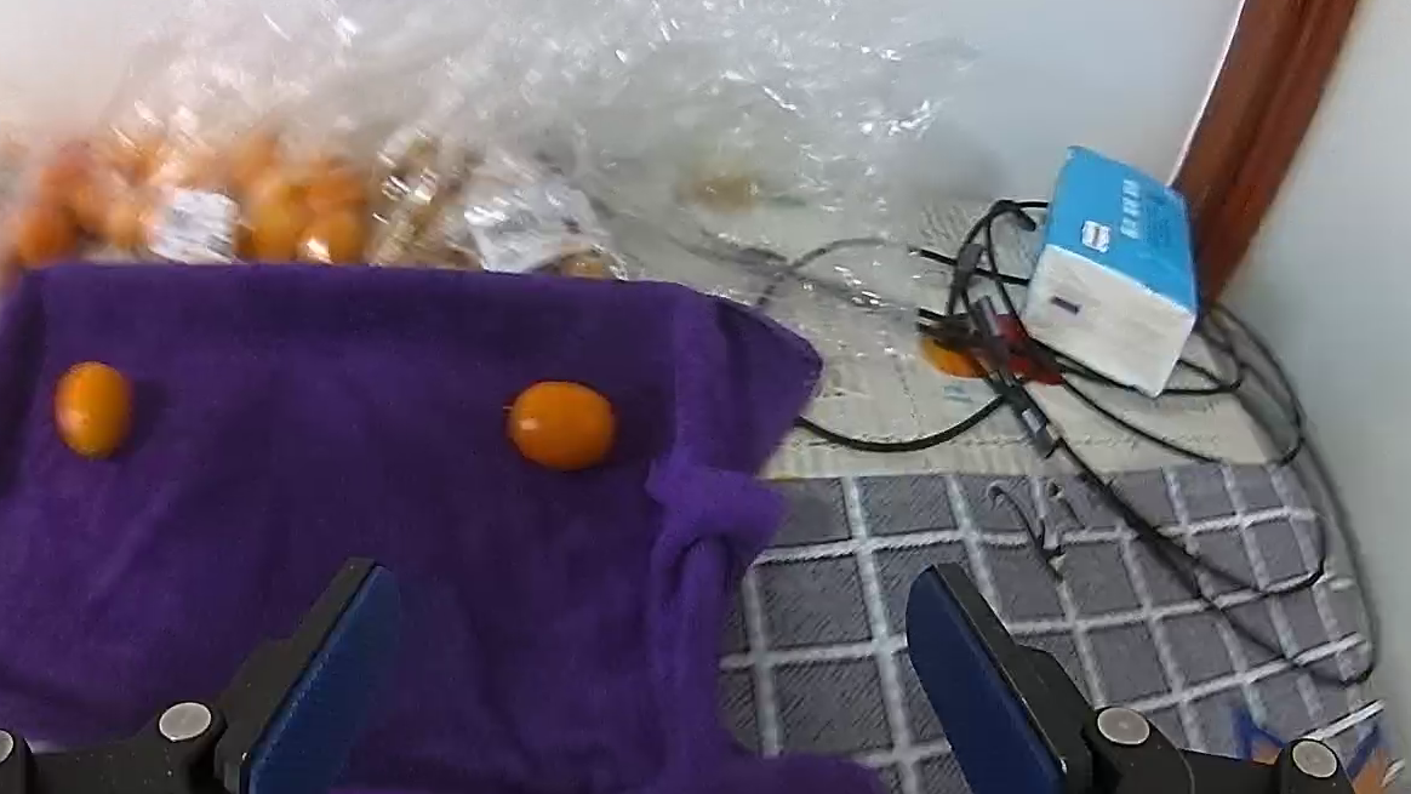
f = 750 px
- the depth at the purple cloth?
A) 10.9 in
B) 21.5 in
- A
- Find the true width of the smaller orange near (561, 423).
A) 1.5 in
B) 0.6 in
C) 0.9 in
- A
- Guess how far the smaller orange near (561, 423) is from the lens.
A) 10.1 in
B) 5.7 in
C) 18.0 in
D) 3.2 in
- A
